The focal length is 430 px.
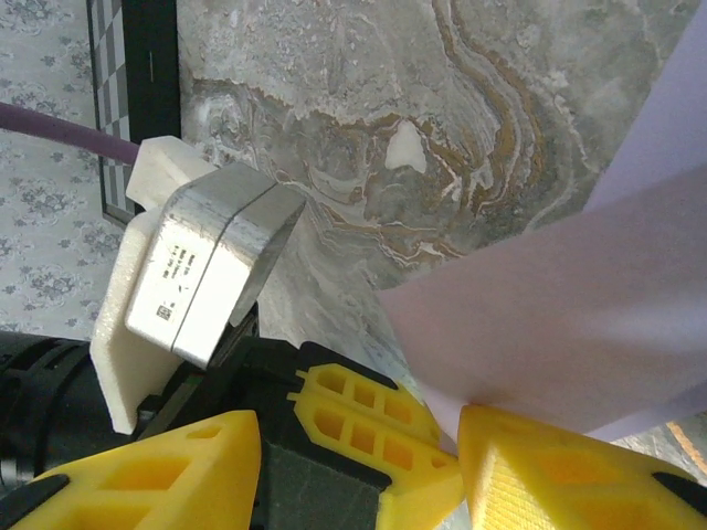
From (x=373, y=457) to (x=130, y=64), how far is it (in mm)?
353

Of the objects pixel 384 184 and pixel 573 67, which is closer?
pixel 573 67

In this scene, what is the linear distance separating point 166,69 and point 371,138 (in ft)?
0.882

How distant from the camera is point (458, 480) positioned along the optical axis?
5.31 inches

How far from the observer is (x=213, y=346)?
0.336 ft

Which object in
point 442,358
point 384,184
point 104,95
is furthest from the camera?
point 104,95

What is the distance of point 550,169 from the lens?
4.47 inches

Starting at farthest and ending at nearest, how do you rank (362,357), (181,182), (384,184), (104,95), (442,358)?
(104,95)
(362,357)
(384,184)
(181,182)
(442,358)

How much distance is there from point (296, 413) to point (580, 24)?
0.418 ft

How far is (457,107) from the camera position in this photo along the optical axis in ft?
0.445

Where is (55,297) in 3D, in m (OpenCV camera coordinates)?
(-0.411, 0.044, 0.586)

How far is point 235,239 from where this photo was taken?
0.093 meters

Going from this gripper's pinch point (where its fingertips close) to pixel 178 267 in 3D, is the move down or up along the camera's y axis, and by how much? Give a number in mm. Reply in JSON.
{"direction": "up", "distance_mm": 35}

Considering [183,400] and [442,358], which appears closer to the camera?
[442,358]

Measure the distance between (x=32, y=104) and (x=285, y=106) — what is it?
48.1cm

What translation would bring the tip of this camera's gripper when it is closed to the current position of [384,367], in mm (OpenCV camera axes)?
(11, 6, 84)

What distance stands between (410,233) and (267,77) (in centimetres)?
13.8

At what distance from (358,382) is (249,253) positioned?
0.076m

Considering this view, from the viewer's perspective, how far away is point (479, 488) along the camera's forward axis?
80 millimetres

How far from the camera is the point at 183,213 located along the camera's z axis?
93 mm

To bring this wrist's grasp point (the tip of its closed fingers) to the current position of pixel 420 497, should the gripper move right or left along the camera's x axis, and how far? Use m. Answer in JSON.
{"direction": "right", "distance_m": 0.018}

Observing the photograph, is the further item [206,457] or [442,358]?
[442,358]

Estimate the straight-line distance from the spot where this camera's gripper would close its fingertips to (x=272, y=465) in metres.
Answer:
0.037

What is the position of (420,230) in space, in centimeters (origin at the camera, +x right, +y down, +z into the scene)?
(2.3, -1.3, 15.4)

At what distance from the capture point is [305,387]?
0.454ft

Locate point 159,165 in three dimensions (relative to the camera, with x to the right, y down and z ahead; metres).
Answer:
(-0.057, -0.029, 0.126)

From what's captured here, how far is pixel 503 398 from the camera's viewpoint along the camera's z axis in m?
0.092
